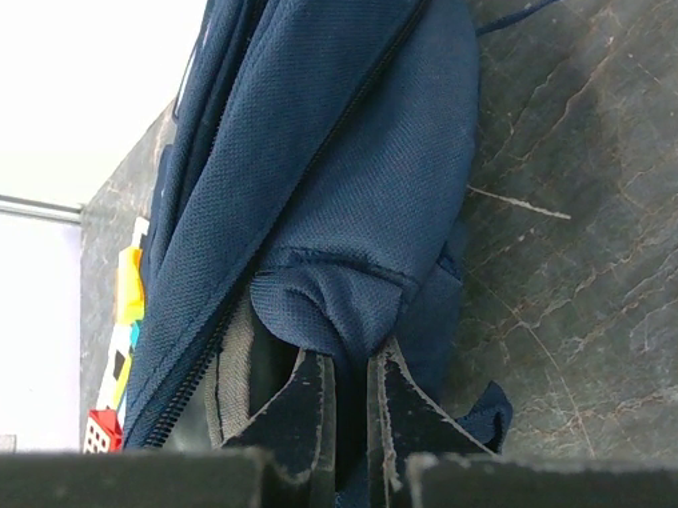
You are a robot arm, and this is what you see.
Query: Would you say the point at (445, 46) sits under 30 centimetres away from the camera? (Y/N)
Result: Y
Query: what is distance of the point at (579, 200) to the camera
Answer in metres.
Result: 0.276
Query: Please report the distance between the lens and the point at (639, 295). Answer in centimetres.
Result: 24.8
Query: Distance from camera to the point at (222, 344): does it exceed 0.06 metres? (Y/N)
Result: Y
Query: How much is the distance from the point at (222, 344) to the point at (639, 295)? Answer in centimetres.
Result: 19.6
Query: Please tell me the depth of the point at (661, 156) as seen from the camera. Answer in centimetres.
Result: 25.0
